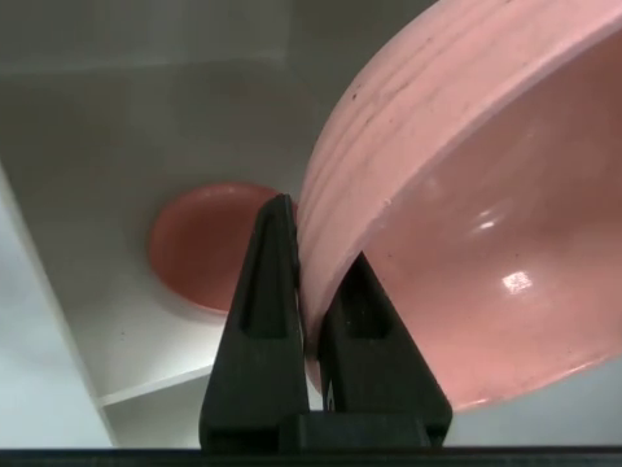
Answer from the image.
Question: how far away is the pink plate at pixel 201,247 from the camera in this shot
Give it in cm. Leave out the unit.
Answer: 41

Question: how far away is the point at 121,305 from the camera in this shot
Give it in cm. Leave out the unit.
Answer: 37

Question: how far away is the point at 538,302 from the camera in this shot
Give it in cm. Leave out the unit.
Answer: 17

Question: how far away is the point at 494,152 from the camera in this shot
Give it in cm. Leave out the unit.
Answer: 15

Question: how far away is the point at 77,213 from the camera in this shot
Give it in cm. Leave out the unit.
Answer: 43

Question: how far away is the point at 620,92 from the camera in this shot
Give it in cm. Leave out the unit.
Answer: 13

